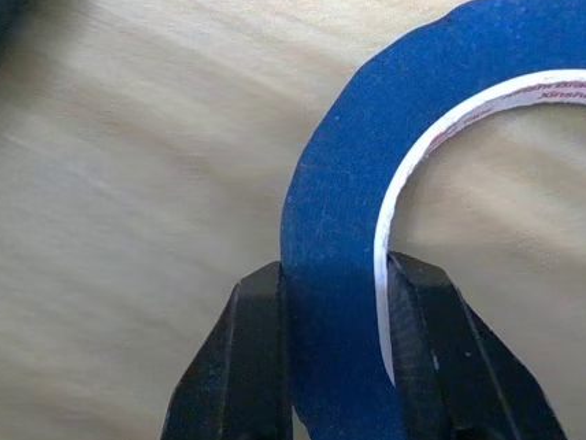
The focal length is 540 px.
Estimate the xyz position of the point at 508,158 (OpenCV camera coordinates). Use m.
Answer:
(0.045, -0.013, 0.114)

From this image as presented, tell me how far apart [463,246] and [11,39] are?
105 millimetres

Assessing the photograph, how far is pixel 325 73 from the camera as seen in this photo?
0.388 feet

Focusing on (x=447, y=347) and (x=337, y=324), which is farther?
(x=337, y=324)

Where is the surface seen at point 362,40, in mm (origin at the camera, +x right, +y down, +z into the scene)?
(15, -40, 120)

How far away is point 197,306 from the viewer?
10.9 cm

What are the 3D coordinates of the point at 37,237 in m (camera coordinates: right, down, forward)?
(-0.052, 0.004, 0.110)

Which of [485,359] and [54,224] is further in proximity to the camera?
[54,224]

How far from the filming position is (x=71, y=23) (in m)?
0.12

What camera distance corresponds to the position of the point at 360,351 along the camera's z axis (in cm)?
9.2

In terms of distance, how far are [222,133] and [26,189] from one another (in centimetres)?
4.2

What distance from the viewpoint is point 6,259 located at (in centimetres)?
10.9

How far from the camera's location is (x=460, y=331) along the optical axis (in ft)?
0.24

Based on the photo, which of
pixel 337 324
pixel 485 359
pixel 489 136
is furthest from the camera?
pixel 489 136

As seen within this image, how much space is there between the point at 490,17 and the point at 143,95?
2.84 inches

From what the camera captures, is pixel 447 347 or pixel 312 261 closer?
pixel 447 347

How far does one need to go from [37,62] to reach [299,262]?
73 millimetres

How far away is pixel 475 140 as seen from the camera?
115 millimetres

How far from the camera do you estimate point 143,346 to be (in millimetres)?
107

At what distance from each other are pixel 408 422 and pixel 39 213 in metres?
0.08

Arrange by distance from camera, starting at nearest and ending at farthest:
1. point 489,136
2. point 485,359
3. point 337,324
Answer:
point 485,359 → point 337,324 → point 489,136

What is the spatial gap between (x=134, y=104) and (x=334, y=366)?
0.07 metres

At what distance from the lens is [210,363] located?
71 millimetres
